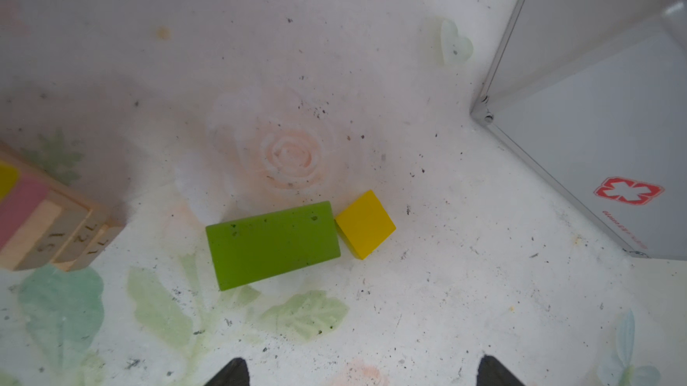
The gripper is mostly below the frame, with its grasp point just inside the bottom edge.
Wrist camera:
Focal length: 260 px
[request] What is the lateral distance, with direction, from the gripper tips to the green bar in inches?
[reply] 2 left
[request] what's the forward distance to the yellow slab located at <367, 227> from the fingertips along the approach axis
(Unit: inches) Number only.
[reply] 3
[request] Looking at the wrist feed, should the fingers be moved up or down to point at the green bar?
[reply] up
